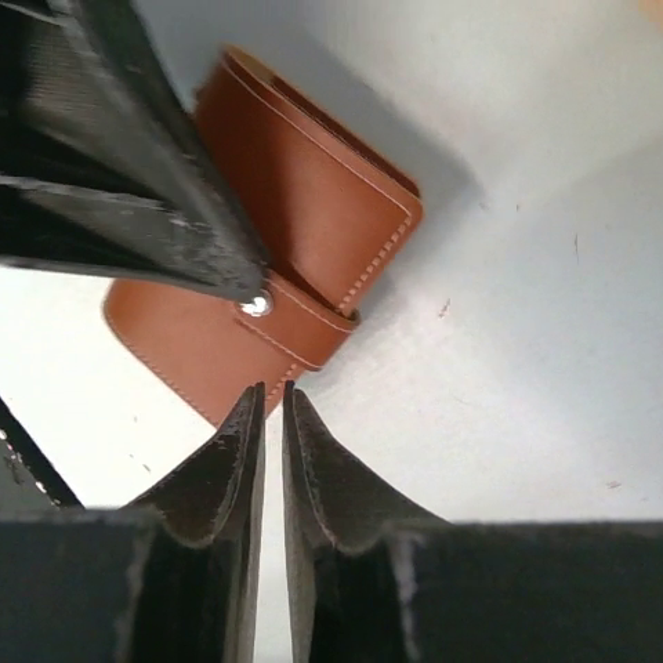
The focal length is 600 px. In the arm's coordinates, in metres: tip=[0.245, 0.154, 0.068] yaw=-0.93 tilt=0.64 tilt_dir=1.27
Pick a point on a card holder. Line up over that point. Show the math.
Card holder: pixel (328, 199)
Going straight down, the gripper lands at: (322, 344)
Error right in the image ≈ 0.000 m
Error up in the image ≈ 0.044 m
Image right, in the arm's axes = (cos(yaw), sin(yaw)) = (cos(-0.93), sin(-0.93)) = (0.598, -0.802)
Image up, in the arm's axes = (-sin(yaw), cos(yaw)) = (0.802, 0.598)
Move = error right × image right + error up × image up = 0.000 × (0.598, -0.802) + 0.044 × (0.802, 0.598) = (0.035, 0.026) m
Goal = tip + move = (0.245, 0.154) + (0.035, 0.026) = (0.280, 0.180) m
Length of the move = √(0.035² + 0.026²) = 0.044 m
Lined up already (within 0.02 m)? 0.044 ≥ 0.02, so no
